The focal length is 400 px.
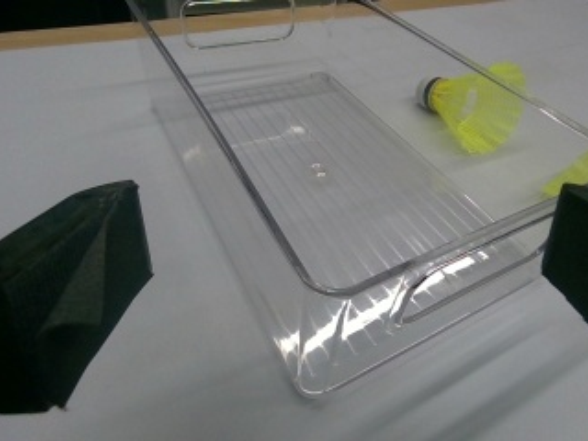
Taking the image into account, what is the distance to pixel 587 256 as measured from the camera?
0.073m

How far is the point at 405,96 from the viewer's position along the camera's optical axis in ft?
0.968

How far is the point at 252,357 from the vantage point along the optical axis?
0.172 m

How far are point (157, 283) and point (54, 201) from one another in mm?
87

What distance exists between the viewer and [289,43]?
325 mm

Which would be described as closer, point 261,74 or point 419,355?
point 419,355

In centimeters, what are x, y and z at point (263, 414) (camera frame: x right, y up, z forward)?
(-1.1, -7.5, 15.6)

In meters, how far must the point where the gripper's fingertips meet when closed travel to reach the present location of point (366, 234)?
0.122

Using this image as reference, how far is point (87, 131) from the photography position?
281 mm

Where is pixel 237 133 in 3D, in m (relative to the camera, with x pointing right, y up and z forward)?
(-0.039, 0.062, 0.288)

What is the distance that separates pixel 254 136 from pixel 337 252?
11.7 centimetres

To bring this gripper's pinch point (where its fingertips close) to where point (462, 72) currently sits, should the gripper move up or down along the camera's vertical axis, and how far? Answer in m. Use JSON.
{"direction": "up", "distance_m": 0.082}

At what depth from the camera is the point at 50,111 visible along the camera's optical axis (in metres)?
0.296

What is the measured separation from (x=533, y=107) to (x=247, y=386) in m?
0.187

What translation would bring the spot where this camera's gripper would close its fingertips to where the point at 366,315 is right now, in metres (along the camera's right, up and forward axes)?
(0.020, -0.049, 0.079)

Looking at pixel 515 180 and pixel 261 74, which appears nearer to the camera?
pixel 515 180

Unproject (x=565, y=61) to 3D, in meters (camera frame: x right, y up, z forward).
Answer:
(0.310, 0.182, 0.429)

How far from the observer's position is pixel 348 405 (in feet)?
0.520

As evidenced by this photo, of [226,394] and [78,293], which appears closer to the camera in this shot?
[78,293]

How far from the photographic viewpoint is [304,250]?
215 mm

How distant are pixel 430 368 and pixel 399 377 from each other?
1.5cm

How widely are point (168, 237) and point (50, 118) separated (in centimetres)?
14.8

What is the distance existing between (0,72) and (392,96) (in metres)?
0.308

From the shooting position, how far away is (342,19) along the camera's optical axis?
0.306 meters

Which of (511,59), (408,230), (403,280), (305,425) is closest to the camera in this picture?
(403,280)

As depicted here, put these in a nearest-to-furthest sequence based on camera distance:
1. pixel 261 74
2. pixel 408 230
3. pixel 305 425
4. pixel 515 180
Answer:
pixel 305 425 < pixel 408 230 < pixel 515 180 < pixel 261 74

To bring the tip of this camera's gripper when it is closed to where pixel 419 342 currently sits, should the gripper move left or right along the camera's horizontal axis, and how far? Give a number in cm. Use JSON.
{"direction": "right", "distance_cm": 4.4}
